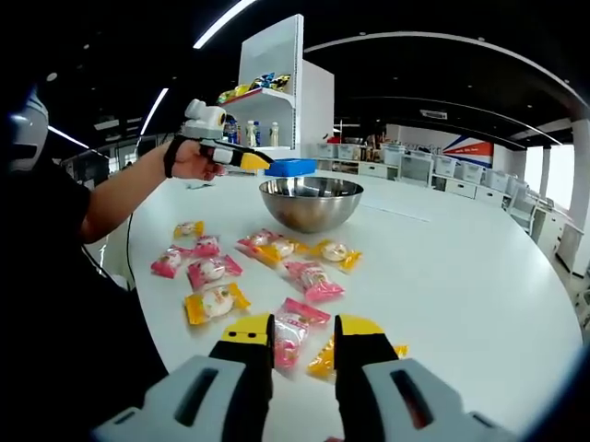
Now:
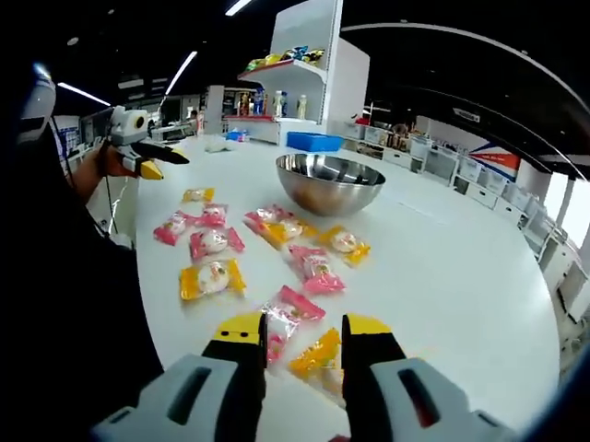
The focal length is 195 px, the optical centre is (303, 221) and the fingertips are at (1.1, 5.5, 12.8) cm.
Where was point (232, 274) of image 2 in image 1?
[235, 296]
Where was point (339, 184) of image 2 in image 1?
[321, 199]
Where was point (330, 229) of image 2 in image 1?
[319, 244]
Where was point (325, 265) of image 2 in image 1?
[322, 274]
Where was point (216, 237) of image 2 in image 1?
[213, 264]
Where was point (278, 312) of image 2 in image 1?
[286, 321]
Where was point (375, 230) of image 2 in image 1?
[363, 238]
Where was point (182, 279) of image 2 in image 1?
[187, 306]
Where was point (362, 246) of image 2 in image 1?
[353, 253]
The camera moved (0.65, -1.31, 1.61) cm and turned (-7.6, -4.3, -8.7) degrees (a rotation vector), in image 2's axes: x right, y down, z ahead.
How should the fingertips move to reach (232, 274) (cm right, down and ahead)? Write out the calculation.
Match in image 1: (235, 296)
Lens distortion: too large to triangulate
Depth by eye ≈ 19.5 cm
Right of the camera ≈ -7.6 cm
Down from the camera ≈ 5.8 cm
Offset = (right, down, depth) - fingertips = (-7.6, 5.8, 19.5) - (1.1, 5.5, 12.8) = (-8.7, 0.3, 6.7) cm
Between the fingers? no
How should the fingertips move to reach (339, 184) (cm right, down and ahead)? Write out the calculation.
Match in image 1: (321, 199)
Lens distortion: small
Corrected for the turn = (321, 199) rotated by (7.6, 4.3, 8.7) degrees = (342, 176)
Shift in y = 176 - 184 = -8 px, too small to triangulate
Depth by eye ≈ 26.0 cm
Right of the camera ≈ 5.0 cm
Down from the camera ≈ -5.1 cm
Offset = (right, down, depth) - fingertips = (5.0, -5.1, 26.0) - (1.1, 5.5, 12.8) = (3.9, -10.6, 13.2) cm
Between the fingers? no
